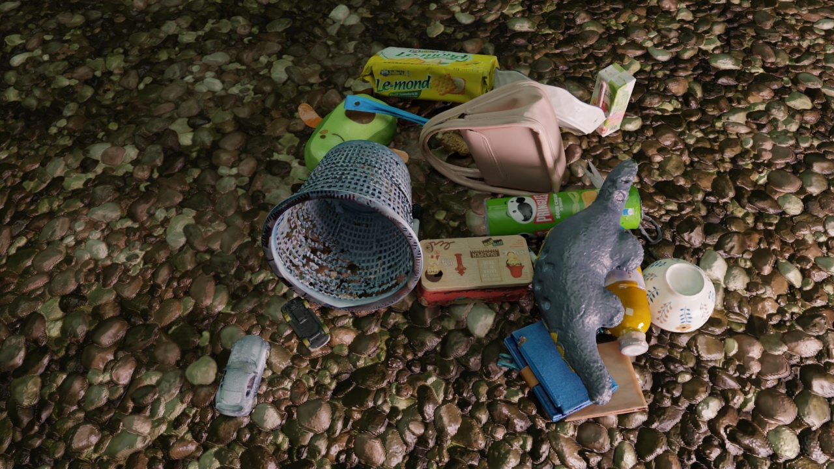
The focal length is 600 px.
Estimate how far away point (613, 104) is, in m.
1.014
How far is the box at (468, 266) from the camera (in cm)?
90.5
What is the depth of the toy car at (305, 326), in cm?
89.0
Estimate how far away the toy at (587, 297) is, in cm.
83.1
